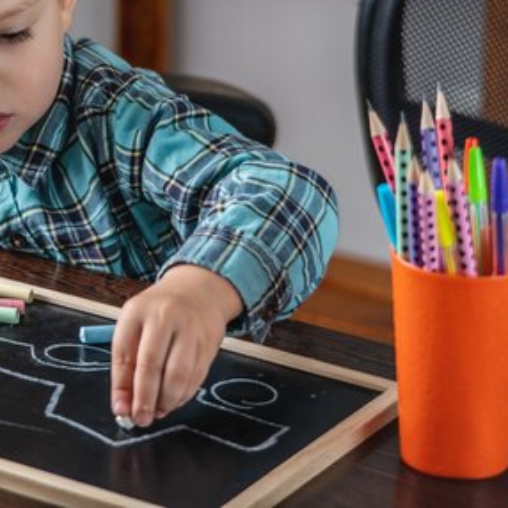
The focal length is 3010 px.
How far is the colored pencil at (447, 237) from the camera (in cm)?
133.3
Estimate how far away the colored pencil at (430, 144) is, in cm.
136.8
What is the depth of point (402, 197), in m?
1.34
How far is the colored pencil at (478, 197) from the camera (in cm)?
134.1
